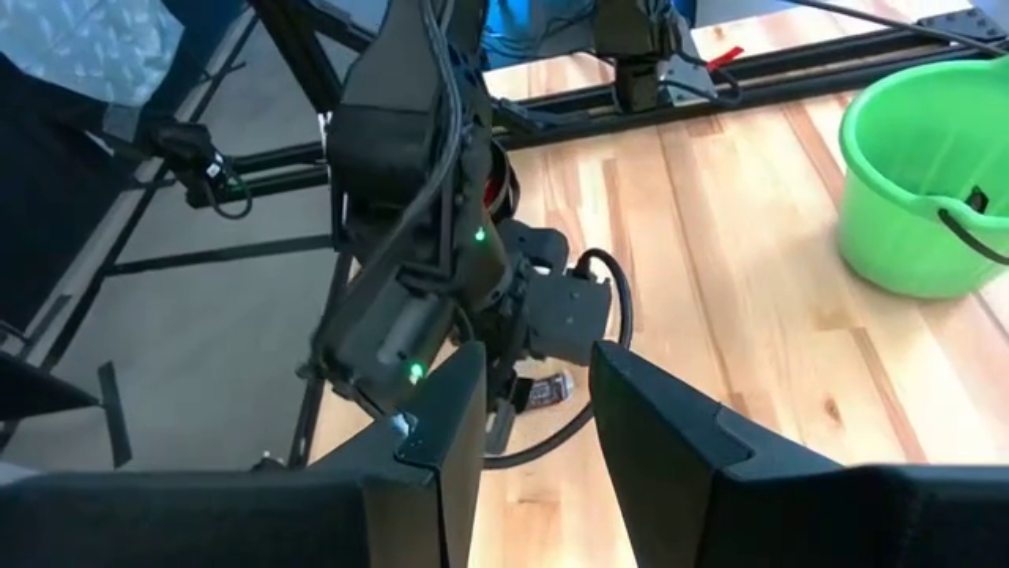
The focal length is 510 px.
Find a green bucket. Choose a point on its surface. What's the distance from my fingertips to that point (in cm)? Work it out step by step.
Where the fingertips would meet: at (552, 368), depth ≈ 10.9 cm
Green bucket: at (923, 231), depth ≈ 34.5 cm
Ahead = object depth − fingertip depth = 34.5 − 10.9 = 23.6 cm
Right of the fingertips ≈ 27.6 cm
Down from the fingertips ≈ -5.3 cm
Distance = √(ahead² + right² + down²) = √(23.6² + 27.6² + (-5.3)²) = 36.7 cm
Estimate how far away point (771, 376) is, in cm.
41.8
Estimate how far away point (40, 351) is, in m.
1.913
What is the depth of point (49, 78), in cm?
195.3
